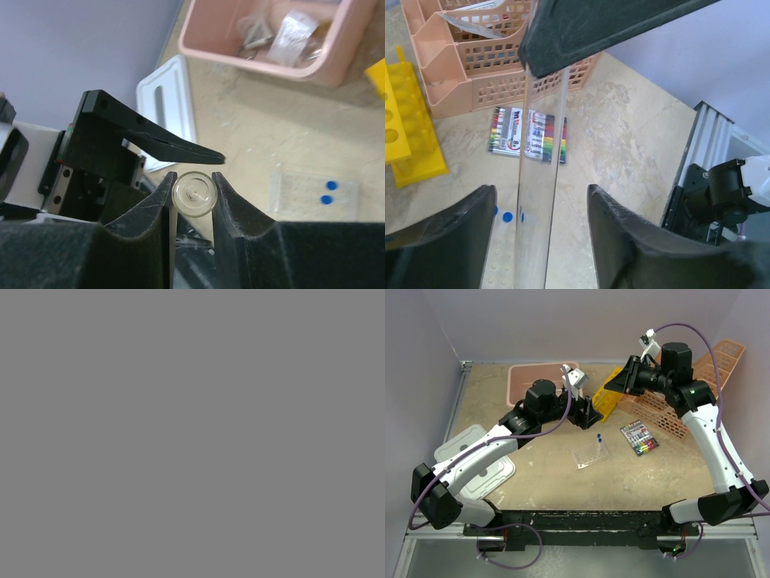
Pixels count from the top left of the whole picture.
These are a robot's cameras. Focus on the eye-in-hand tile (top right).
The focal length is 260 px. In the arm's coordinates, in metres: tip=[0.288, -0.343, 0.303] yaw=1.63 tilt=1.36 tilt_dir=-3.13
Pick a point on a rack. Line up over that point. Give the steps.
Rack: at (386, 102)
Spot straight below the gripper: (502, 255)
Gap right in the image ~ -0.185 m
Gap up in the image ~ 0.176 m
Image right, in the arm's axes = (cos(yaw), sin(yaw)) = (cos(1.63), sin(1.63)) = (-0.059, 0.998)
Image up, in the arm's axes = (-sin(yaw), cos(yaw)) = (-0.998, -0.059)
Move = gap right * image right + gap up * image up = -0.185 * (-0.059, 0.998) + 0.176 * (-0.998, -0.059) = (-0.165, -0.195) m
Target = tip + move = (0.288, -0.343) + (-0.165, -0.195) = (0.123, -0.538) m
Length of the move = sqrt((-0.165)**2 + (-0.195)**2) = 0.255 m
Lined up before the move (within 0.02 m)? 0.255 >= 0.02, so no
